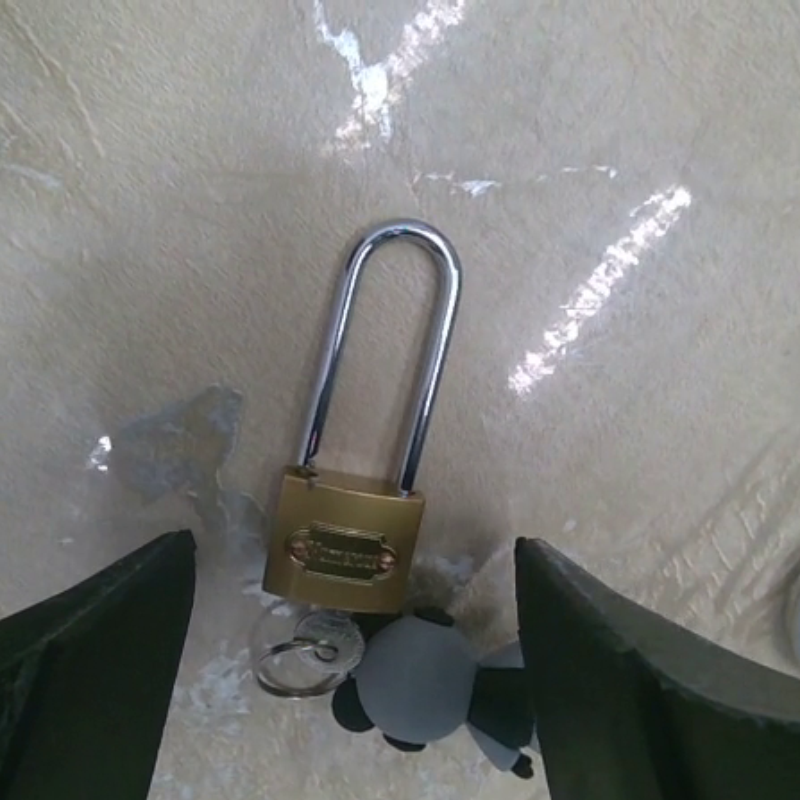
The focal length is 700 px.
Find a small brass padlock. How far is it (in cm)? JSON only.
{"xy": [346, 532], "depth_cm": 14.2}
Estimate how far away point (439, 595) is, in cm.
16.4
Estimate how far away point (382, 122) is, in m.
0.132
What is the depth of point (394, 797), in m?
0.179
